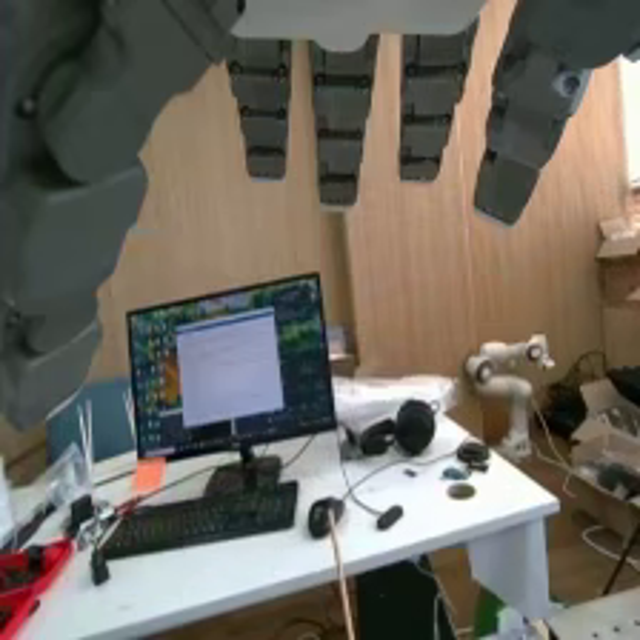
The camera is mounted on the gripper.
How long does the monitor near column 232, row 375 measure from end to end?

21.1 in

